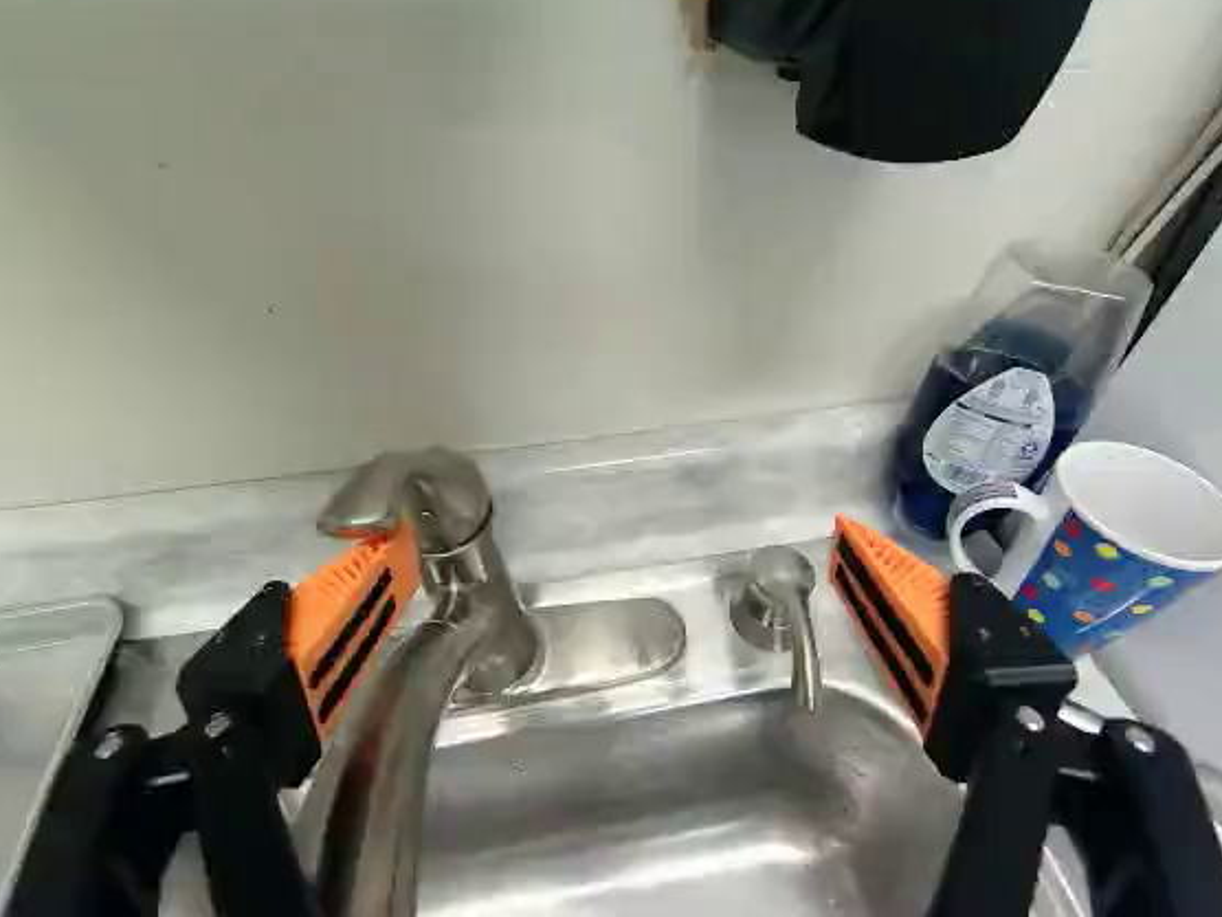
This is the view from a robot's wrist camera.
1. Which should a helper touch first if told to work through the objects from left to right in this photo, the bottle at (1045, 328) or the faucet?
the faucet
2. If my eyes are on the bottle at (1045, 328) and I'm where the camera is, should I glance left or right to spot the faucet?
left
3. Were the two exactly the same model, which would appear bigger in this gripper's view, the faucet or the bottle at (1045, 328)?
the faucet
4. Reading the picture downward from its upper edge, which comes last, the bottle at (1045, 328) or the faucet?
the faucet
